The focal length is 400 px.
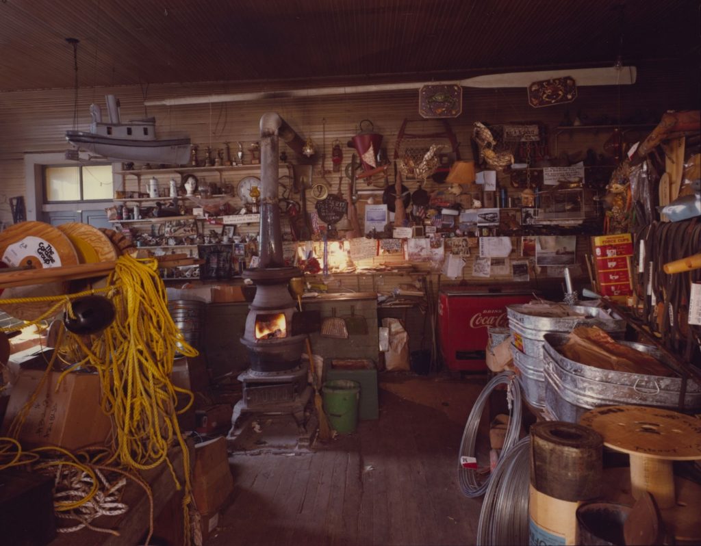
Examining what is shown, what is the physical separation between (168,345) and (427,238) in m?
5.32

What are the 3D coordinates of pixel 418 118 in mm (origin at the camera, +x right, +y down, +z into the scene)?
(1198, -2726, 7043)

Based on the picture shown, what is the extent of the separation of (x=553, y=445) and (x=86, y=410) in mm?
2459

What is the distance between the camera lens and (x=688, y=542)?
1.48 metres

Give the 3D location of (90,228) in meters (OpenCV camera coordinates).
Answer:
(-1.48, -0.25, 2.27)

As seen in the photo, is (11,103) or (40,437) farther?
(11,103)

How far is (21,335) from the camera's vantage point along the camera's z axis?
5.91 m

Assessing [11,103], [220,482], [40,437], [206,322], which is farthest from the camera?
[11,103]

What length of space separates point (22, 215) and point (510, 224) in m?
8.97

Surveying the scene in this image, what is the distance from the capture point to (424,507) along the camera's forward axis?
3.33m

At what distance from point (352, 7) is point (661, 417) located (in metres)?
5.28

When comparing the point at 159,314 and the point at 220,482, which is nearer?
the point at 159,314

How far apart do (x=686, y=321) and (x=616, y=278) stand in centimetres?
119

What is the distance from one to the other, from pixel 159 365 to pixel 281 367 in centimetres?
248

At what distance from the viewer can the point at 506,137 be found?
6.83 metres

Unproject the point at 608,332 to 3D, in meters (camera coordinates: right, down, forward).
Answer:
(1.83, 0.42, 2.85)

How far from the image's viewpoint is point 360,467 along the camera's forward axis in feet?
13.0

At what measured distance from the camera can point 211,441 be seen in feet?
10.7

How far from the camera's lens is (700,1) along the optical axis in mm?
4648

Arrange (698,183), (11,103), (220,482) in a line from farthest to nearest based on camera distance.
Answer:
(11,103) → (220,482) → (698,183)

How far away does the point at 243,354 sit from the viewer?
6.06 m

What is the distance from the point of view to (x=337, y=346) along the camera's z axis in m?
5.57

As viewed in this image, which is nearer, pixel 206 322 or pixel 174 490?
pixel 174 490
